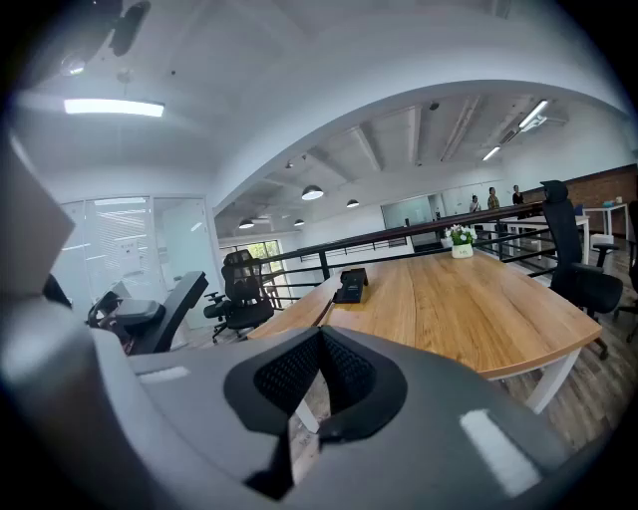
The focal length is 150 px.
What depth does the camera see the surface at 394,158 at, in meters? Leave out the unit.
4.594
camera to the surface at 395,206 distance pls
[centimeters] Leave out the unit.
587.0
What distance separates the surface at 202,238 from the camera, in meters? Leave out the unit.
2.384
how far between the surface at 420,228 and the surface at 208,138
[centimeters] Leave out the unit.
324.6
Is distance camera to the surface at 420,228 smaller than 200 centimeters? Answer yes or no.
Yes.
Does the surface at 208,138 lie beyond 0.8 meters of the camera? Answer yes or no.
Yes.
